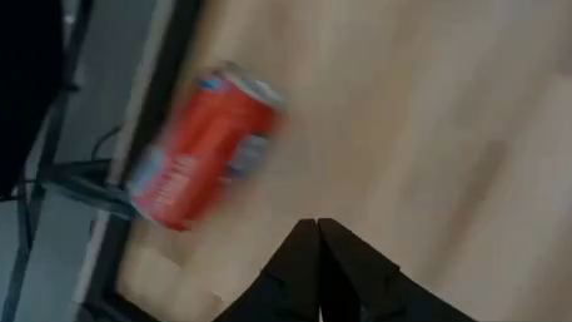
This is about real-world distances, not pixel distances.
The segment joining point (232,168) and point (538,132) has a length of 194 millimeters.
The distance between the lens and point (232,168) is 276 millimeters.
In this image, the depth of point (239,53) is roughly 315 millimeters.
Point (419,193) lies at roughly 276 millimeters from the camera.
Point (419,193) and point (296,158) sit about 91 millimeters from each other.
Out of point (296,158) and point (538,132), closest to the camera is point (538,132).
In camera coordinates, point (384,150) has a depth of 282 millimeters.
